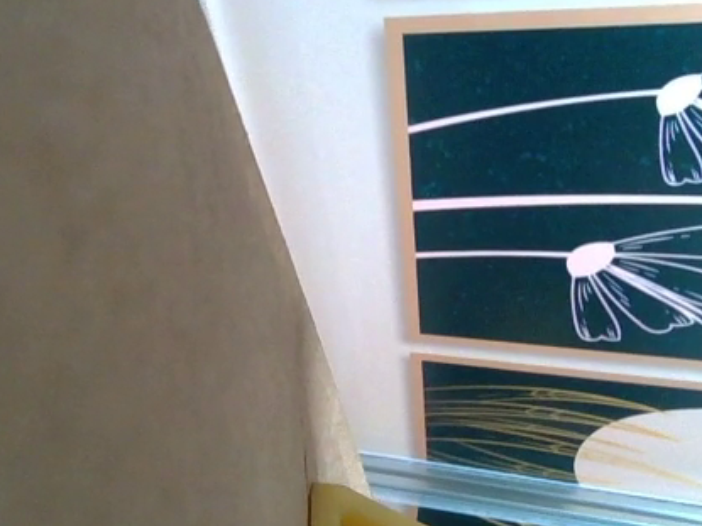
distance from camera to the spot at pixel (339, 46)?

44.2 centimeters

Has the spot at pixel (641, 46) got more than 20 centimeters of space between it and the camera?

yes

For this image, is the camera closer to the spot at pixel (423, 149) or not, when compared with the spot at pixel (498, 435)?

yes

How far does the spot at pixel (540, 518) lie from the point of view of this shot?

79.7 centimeters

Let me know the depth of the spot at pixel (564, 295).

57.3 centimeters

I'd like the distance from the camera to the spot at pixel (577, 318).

59.1 centimeters

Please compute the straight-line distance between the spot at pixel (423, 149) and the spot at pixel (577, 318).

21.5 centimeters

